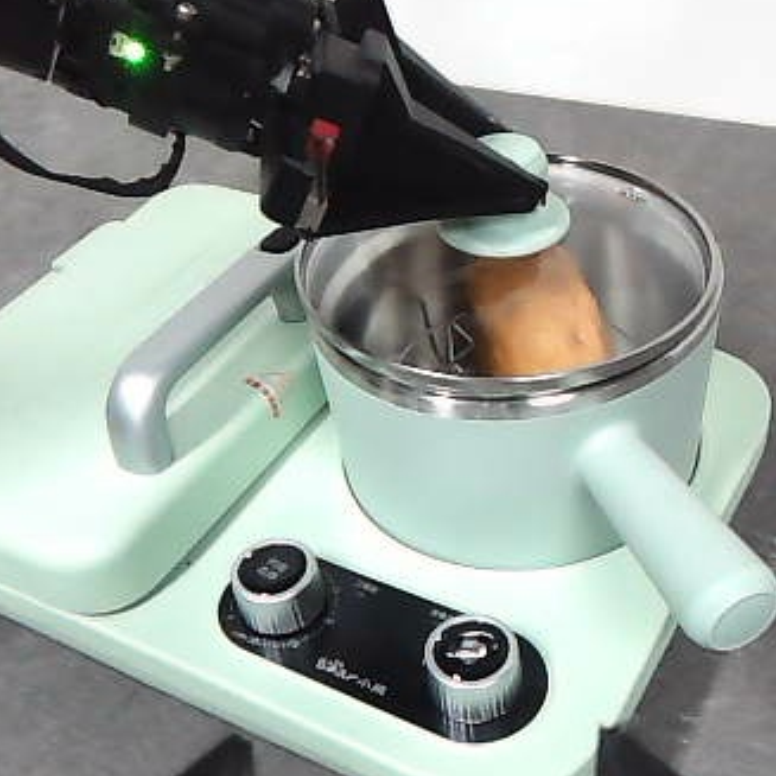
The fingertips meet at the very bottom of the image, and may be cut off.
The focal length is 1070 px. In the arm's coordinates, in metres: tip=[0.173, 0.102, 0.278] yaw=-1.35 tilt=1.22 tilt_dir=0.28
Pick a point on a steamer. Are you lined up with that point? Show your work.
Steamer: at (471, 468)
Spot straight below the gripper: below the image
Offset right in the image ≈ -0.004 m
Offset up in the image ≈ 0.216 m
Image right, in the arm's axes = (cos(yaw), sin(yaw)) = (cos(-1.35), sin(-1.35)) = (0.219, -0.976)
Image up, in the arm's axes = (-sin(yaw), cos(yaw)) = (0.976, 0.219)
Move = offset right × image right + offset up × image up = -0.004 × (0.219, -0.976) + 0.216 × (0.976, 0.219) = (0.210, 0.051) m
Target = tip + move = (0.173, 0.102) + (0.210, 0.051) = (0.383, 0.153) m
Distance to move = √(0.210² + 0.051²) = 0.216 m
Lined up (within 0.02 m)? 0.216 ≥ 0.02, so no
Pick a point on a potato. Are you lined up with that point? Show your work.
Potato: at (537, 312)
Spot straight below the gripper: below the image
Offset right in the image ≈ 0.025 m
Offset up in the image ≈ 0.272 m
Image right, in the arm's axes = (cos(yaw), sin(yaw)) = (cos(-1.35), sin(-1.35)) = (0.219, -0.976)
Image up, in the arm's axes = (-sin(yaw), cos(yaw)) = (0.976, 0.219)
Move = offset right × image right + offset up × image up = 0.025 × (0.219, -0.976) + 0.272 × (0.976, 0.219) = (0.271, 0.035) m
Target = tip + move = (0.173, 0.102) + (0.271, 0.035) = (0.444, 0.137) m
Distance to move = √(0.271² + 0.035²) = 0.273 m
Lined up (within 0.02 m)? 0.273 ≥ 0.02, so no
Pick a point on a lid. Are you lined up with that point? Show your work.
Lid: at (639, 240)
Spot straight below the gripper: below the image
Offset right in the image ≈ 0.068 m
Offset up in the image ≈ 0.309 m
Image right, in the arm's axes = (cos(yaw), sin(yaw)) = (cos(-1.35), sin(-1.35)) = (0.219, -0.976)
Image up, in the arm's axes = (-sin(yaw), cos(yaw)) = (0.976, 0.219)
Move = offset right × image right + offset up × image up = 0.068 × (0.219, -0.976) + 0.309 × (0.976, 0.219) = (0.316, 0.001) m
Target = tip + move = (0.173, 0.102) + (0.316, 0.001) = (0.489, 0.103) m
Distance to move = √(0.316² + 0.001²) = 0.316 m
Lined up (within 0.02 m)? 0.316 ≥ 0.02, so no
